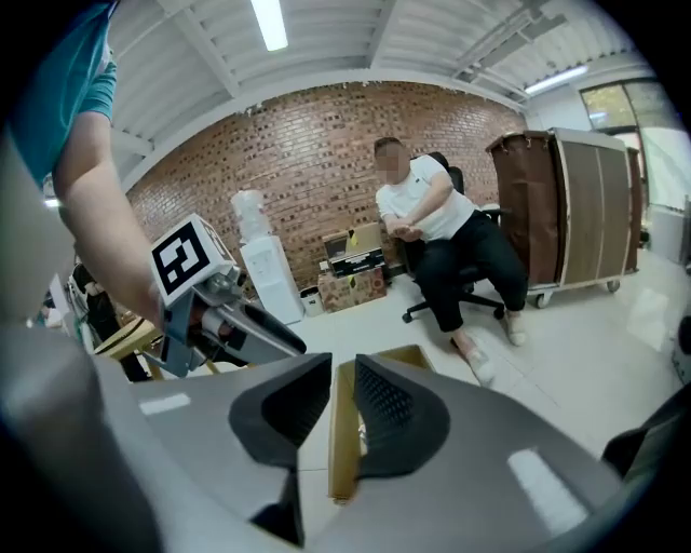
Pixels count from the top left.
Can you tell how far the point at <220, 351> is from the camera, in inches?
I'd estimate 5.7 in.
